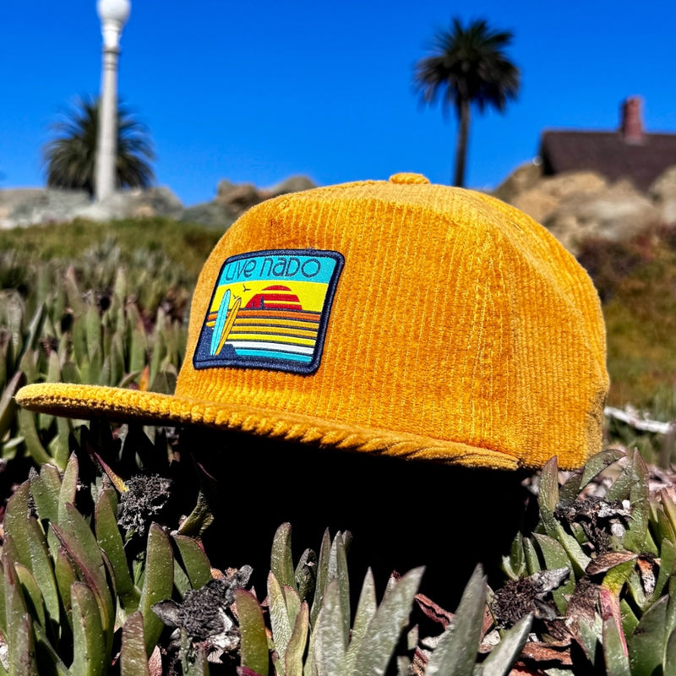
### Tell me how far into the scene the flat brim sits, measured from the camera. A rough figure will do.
409 mm

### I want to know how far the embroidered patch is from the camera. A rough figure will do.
466 mm

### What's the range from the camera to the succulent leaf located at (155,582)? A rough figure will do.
401 mm

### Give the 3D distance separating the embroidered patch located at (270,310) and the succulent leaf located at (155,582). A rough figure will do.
124 mm

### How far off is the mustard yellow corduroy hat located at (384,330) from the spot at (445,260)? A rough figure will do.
38 mm

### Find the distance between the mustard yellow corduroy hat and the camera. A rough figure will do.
452 mm

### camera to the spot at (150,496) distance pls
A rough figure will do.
455 mm

